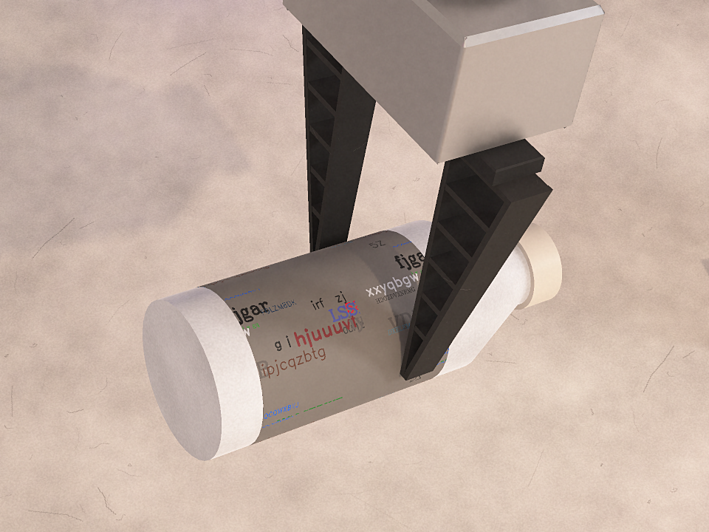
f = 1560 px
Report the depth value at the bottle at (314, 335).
50.2 cm

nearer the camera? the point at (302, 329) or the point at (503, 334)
the point at (302, 329)

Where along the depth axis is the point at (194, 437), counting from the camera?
51.1 cm

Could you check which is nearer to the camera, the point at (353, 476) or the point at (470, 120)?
the point at (470, 120)

